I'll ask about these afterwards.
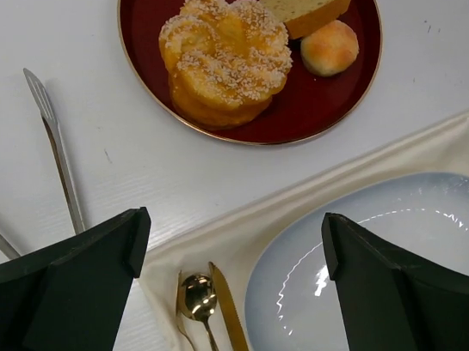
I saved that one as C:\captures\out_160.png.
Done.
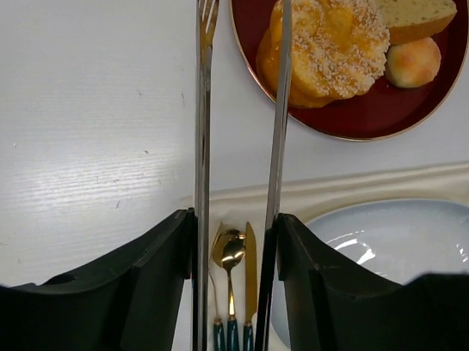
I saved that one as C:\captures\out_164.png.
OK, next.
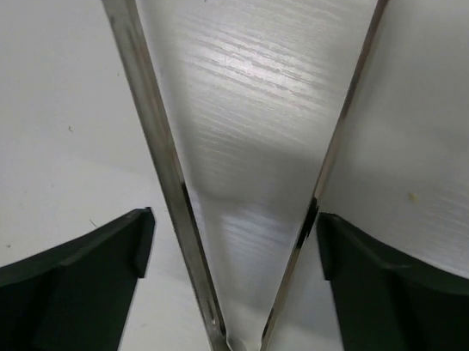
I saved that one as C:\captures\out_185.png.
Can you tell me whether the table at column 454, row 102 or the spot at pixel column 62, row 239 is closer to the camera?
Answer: the table at column 454, row 102
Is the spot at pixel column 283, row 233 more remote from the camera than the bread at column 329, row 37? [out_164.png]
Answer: no
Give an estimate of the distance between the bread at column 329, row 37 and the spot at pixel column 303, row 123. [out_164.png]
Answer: about 89 mm
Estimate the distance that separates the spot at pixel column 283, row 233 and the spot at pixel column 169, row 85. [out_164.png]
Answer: about 278 mm
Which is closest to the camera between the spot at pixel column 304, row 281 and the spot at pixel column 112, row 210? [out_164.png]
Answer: the spot at pixel column 304, row 281
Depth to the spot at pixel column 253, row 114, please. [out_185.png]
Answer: about 154 mm
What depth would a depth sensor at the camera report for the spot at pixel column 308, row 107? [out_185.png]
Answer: about 146 mm
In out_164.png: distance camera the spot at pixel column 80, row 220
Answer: about 350 mm
